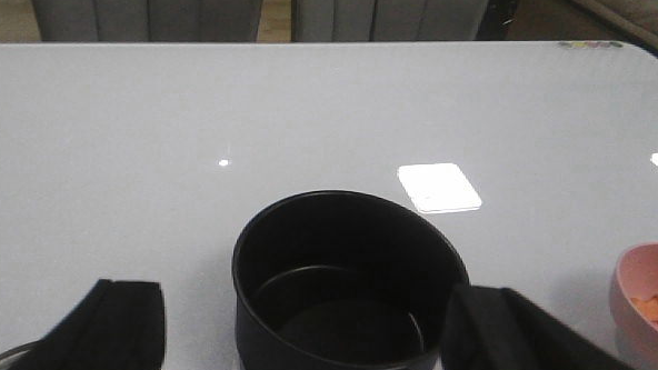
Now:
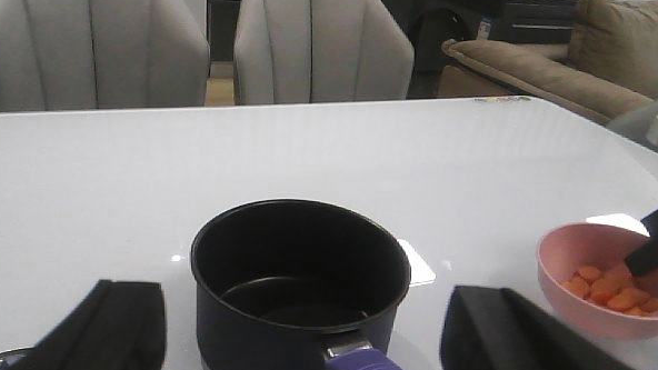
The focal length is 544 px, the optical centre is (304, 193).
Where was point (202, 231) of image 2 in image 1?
[246, 230]
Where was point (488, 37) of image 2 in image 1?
out of view
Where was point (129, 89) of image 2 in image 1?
[181, 5]
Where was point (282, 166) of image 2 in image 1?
[337, 122]
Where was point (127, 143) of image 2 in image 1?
[175, 86]
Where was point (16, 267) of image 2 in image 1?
[60, 233]
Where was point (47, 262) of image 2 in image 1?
[90, 229]
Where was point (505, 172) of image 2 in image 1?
[583, 143]
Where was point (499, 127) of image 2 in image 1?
[582, 82]
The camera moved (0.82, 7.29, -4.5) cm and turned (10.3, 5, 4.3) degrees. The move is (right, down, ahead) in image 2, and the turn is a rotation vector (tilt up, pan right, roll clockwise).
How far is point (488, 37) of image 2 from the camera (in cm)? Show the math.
Match in image 1: out of view, so can't triangulate
Depth ≈ 197.1 cm
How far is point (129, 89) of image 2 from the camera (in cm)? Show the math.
Match in image 1: (181, 5)
Lens distortion: small
Corrected for the turn = (181, 5) rotated by (-10.3, -5, -4.3) degrees = (126, 117)
Parallax in y = 117 − 89 = 28 px
Pixels from centre = 117 − 193 = -76 px
Depth = (focal length × move down − pixels from centre × move ahead) ÷ parallax = (544 × 7.29 − (-76) × (-4.5)) ÷ 28 = (3965.76 − 342) ÷ 28 = 3623.76 ÷ 28 = 129.4 cm
